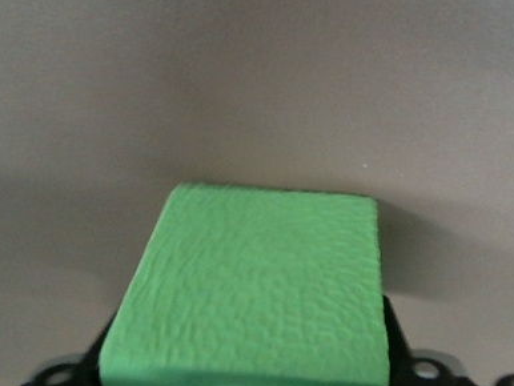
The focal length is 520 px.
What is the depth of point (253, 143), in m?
0.142
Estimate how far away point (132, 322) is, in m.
0.111
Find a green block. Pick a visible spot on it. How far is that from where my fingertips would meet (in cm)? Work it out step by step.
Where the fingertips would meet: pixel (257, 314), depth ≈ 16.4 cm
Green block: pixel (248, 334), depth ≈ 11.0 cm
Forward = object depth − fingertip depth = 11.0 − 16.4 = -5.4 cm
Right of the fingertips ≈ 0.2 cm
Down from the fingertips ≈ -1.5 cm
Straight-line distance = √(forward² + right² + down²) = √((-5.4)² + 0.2² + (-1.5)²) = 5.6 cm
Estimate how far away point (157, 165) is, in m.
0.151
